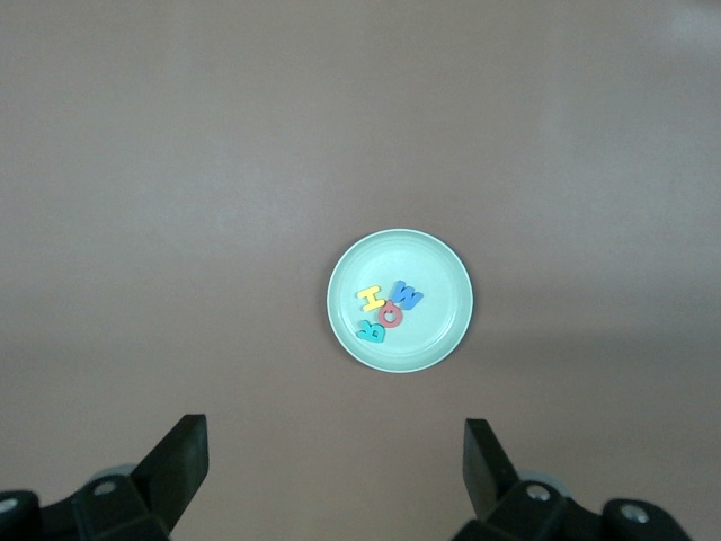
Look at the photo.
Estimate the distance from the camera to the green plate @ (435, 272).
24.2 inches
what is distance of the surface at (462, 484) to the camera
25.3 inches
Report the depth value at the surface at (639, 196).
23.6 inches
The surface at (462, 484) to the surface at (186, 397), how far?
17.0 inches
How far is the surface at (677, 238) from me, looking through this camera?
23.7 inches
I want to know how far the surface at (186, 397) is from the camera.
25.6 inches
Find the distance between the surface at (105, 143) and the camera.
24.6 inches
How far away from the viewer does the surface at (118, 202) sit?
24.9 inches
